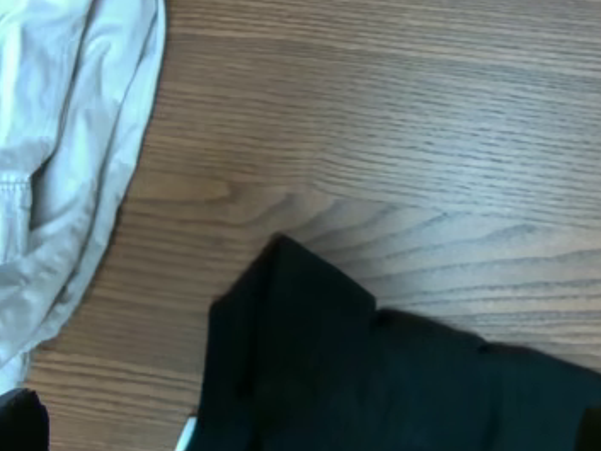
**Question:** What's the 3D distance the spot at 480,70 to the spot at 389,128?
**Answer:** 0.06 m

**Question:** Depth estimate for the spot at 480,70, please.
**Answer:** 0.33 m

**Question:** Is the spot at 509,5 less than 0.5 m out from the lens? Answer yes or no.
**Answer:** yes

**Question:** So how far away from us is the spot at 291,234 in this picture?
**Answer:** 0.34 m

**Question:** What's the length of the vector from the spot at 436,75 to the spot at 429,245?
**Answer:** 0.10 m

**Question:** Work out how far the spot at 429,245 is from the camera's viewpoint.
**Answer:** 0.33 m

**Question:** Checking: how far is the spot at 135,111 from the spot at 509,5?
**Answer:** 0.23 m

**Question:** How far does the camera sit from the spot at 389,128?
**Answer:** 0.33 m

